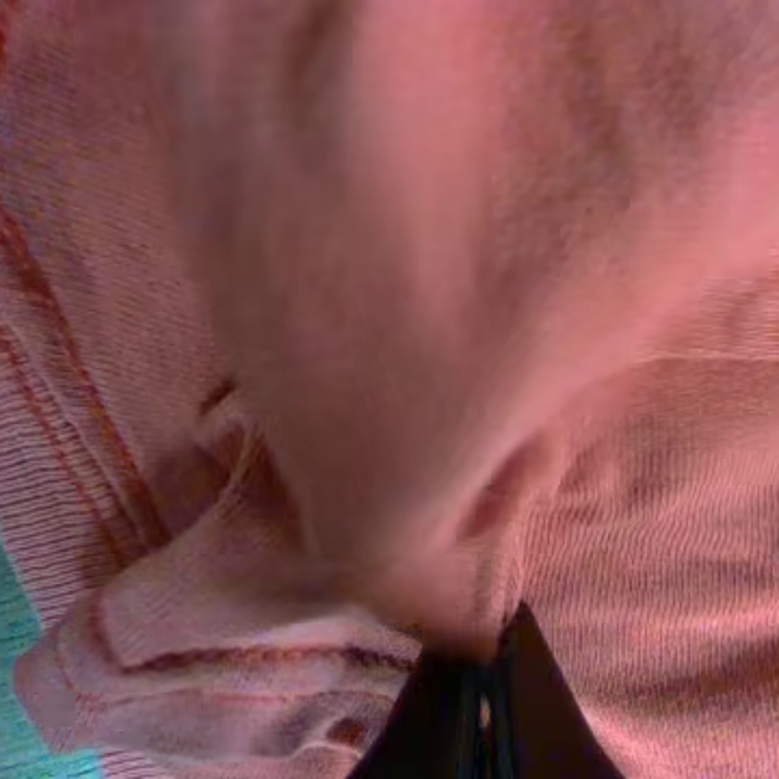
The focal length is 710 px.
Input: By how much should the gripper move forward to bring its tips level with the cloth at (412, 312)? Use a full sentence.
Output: In the pointing direction, the distance still to close between the jaws and the cloth at (412, 312) is 0.008 meters.
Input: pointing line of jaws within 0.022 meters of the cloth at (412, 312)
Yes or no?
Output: No.
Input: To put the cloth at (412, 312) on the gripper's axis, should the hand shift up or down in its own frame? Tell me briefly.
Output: Shift up.
